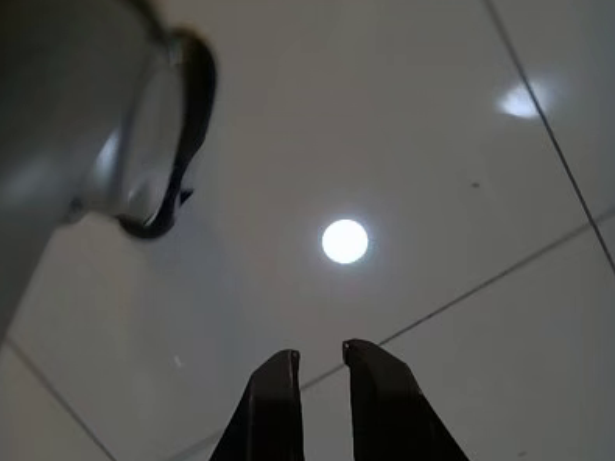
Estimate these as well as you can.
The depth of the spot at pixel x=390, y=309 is 66.0 cm.
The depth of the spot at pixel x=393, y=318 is 66.2 cm.
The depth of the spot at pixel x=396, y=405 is 8.4 cm.
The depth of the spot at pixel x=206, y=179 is 60.7 cm.
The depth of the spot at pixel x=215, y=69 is 58.2 cm.
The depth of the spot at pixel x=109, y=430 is 67.0 cm.
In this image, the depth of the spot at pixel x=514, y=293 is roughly 67.0 cm.
